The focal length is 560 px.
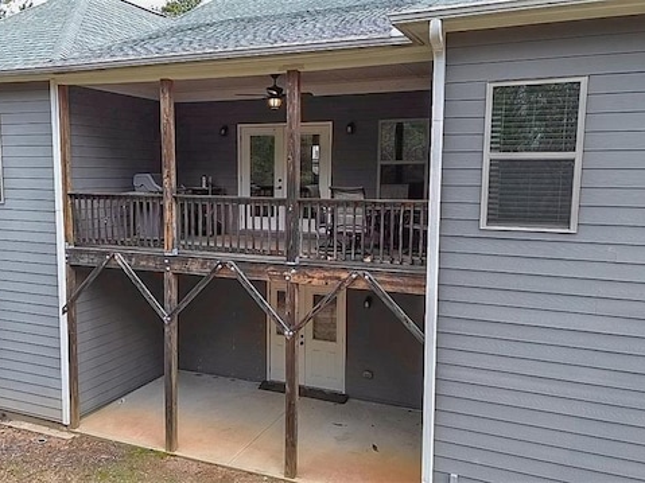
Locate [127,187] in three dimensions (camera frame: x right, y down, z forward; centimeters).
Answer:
(-319, -88, 897)

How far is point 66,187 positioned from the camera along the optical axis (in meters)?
7.60

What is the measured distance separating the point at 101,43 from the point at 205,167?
8.70 feet

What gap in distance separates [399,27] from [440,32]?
1.29ft

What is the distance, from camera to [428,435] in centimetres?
593

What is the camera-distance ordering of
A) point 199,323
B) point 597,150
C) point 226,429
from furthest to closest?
point 199,323, point 226,429, point 597,150

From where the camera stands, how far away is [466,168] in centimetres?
551

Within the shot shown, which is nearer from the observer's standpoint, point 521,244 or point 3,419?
point 521,244

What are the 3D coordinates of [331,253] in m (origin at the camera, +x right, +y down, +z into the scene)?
(0.11, 0.15, 6.74)

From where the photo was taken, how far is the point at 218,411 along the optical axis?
8749 mm

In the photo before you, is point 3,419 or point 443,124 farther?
point 3,419

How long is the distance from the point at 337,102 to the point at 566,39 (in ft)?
14.2

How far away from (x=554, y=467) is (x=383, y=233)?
2848mm

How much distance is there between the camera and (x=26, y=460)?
703 cm

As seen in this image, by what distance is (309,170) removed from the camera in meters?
9.28

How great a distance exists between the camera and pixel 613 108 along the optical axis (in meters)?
5.05

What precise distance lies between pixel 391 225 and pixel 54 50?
5249 mm

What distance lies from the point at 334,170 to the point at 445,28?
3971 millimetres

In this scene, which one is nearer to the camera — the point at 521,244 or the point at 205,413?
the point at 521,244

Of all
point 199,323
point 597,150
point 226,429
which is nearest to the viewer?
point 597,150

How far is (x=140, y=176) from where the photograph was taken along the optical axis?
8.44 metres

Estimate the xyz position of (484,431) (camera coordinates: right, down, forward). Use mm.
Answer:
(1606, 1897, 5735)

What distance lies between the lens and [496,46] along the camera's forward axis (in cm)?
530
